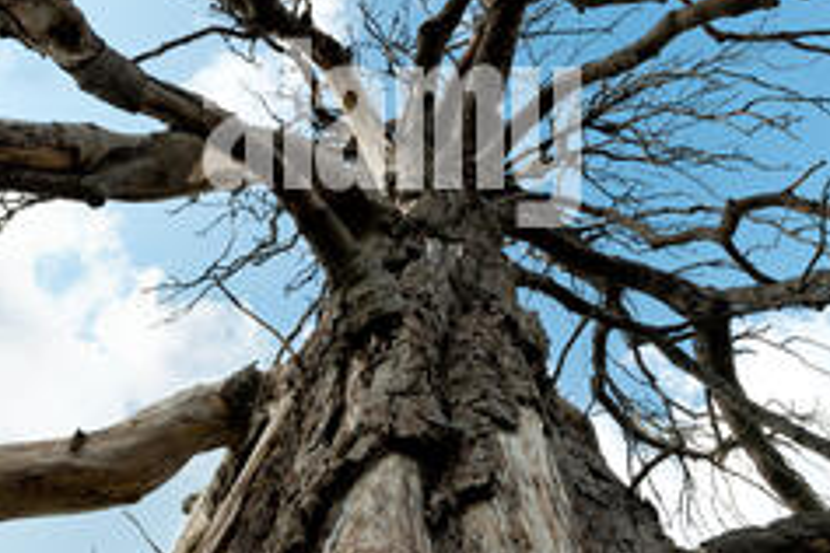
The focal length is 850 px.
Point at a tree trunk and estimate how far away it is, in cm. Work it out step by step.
Location: (425, 498)
Edges: (215, 484), (656, 519)
Apparent size = √((656 − 215)² + (519 − 484)²) = 442 px
Physical size ≈ 80.0 cm
Distance = focal length × physical size ÷ apparent size = 850 × 80.0 ÷ 442 = 153.8 cm
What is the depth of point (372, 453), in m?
1.548
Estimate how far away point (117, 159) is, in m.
2.116
